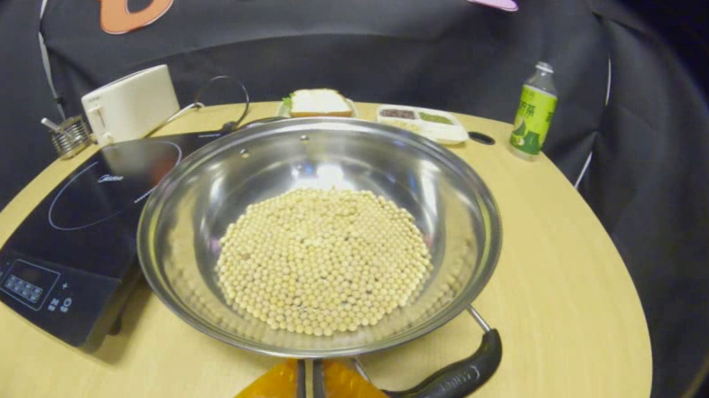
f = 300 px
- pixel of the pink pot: not found
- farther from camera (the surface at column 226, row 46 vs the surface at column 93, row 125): the surface at column 226, row 46
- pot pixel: column 321, row 230
